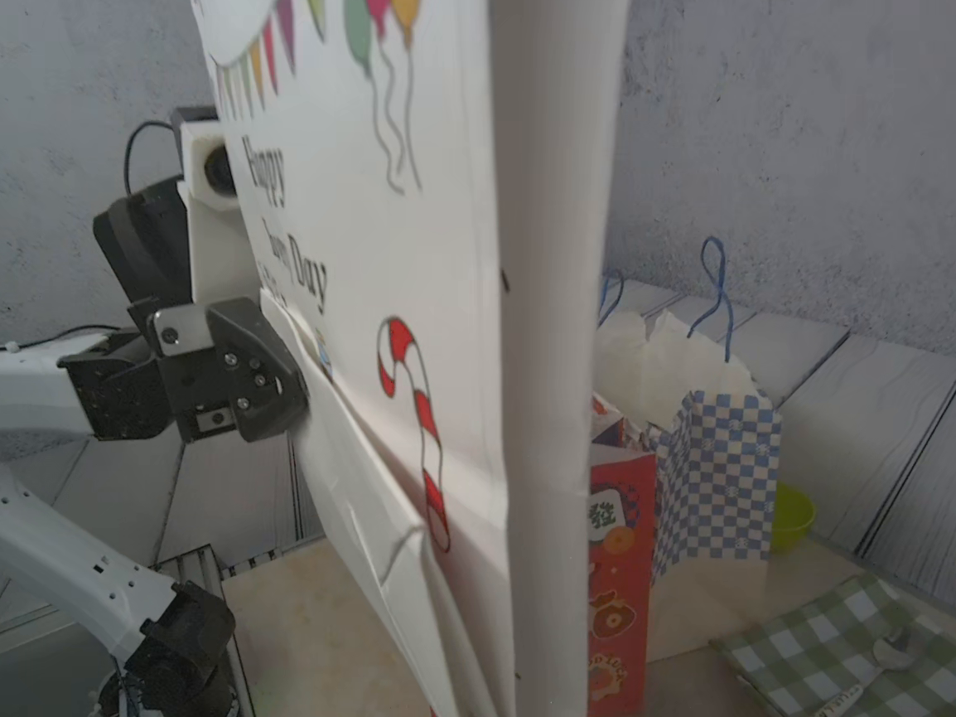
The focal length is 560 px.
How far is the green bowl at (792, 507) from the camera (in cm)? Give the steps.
Real size ≈ 7.6 cm
Edges: (790, 549), (797, 489)
Size in pixels = √((797 − 790)² + (549 − 489)²) = 60 px
Depth = focal length × real size / size in pixels = 560 × 7.6 / 60 = 70.9 cm
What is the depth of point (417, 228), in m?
0.08
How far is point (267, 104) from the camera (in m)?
0.13
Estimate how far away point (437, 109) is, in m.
0.07
